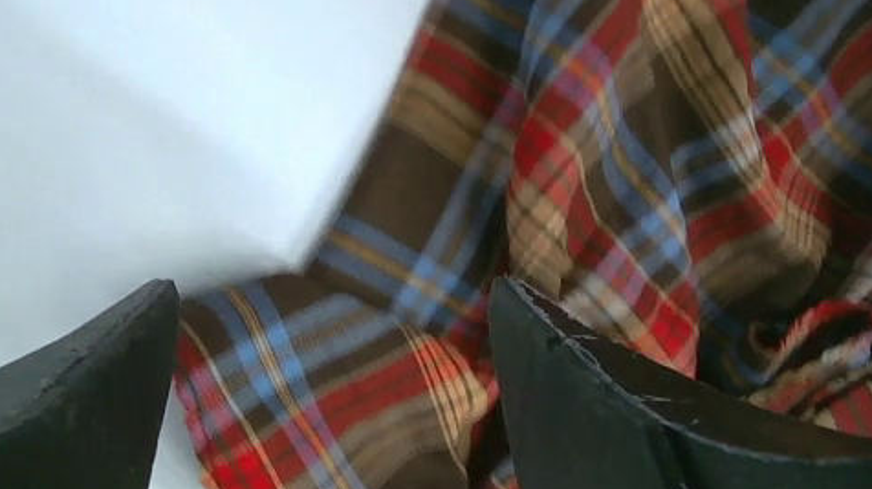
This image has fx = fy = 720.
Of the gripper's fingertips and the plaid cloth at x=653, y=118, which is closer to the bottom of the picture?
The gripper's fingertips are closer to the bottom edge than the plaid cloth at x=653, y=118.

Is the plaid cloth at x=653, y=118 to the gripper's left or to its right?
Right.

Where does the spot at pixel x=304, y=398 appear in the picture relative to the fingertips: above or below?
In the picture, the spot at pixel x=304, y=398 is below the fingertips.

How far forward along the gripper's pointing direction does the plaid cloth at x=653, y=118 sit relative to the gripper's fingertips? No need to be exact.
Roughly 14 centimetres ahead of the tips.

